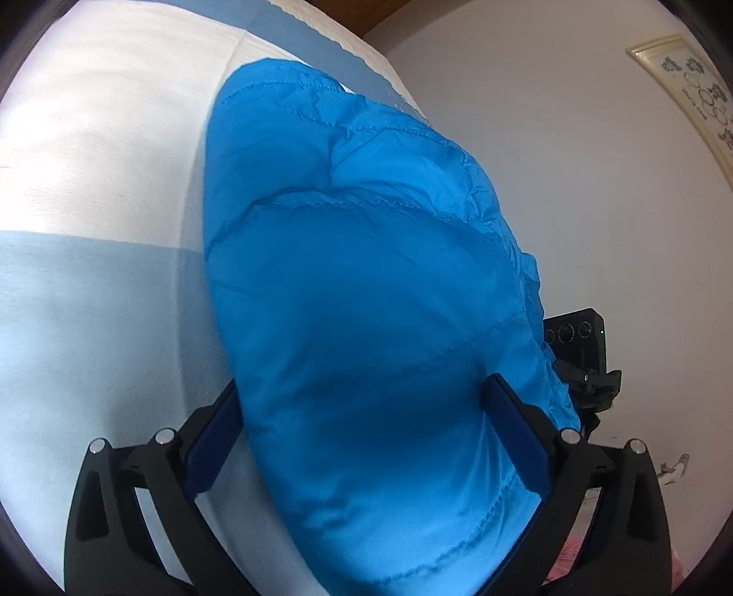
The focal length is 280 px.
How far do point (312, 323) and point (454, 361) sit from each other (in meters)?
0.057

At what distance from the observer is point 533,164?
880 millimetres

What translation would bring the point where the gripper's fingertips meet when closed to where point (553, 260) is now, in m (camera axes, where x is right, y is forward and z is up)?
(0.676, 0.729, 0.183)

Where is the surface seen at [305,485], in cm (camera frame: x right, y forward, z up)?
(-2.1, 7.8, -6.2)

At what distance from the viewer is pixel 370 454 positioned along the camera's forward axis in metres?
0.085

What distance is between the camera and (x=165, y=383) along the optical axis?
71 millimetres

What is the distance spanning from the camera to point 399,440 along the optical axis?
89 millimetres

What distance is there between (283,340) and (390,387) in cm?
3.9

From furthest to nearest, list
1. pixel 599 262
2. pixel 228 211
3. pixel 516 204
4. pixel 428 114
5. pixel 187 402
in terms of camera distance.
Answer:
pixel 428 114, pixel 516 204, pixel 599 262, pixel 228 211, pixel 187 402

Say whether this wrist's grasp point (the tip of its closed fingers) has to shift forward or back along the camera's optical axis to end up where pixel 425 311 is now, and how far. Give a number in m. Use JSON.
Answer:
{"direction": "back", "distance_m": 0.023}

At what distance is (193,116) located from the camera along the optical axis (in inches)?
4.20

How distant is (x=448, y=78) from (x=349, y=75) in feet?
4.115

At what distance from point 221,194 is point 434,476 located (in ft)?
0.461

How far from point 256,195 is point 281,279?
0.136 feet

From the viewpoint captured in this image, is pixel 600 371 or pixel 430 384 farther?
pixel 600 371

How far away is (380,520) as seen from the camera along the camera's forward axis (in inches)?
3.07

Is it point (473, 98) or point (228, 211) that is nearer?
point (228, 211)

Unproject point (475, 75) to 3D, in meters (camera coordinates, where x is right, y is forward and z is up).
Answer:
(0.547, 1.005, 1.150)

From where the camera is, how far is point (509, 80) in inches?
34.91

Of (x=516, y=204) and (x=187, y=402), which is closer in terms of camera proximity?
(x=187, y=402)

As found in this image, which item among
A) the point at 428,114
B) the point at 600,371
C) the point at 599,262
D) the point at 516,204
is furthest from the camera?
the point at 428,114

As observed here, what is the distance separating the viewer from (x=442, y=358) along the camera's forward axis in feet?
0.343

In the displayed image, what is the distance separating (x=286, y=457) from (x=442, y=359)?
0.223ft

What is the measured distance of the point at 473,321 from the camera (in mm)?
116

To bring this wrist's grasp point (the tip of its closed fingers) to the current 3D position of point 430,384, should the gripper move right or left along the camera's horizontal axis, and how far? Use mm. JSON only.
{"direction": "right", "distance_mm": 23}

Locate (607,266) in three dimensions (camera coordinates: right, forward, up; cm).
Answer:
(84.1, 71.3, 12.1)

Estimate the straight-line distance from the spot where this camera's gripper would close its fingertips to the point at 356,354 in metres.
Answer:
0.041
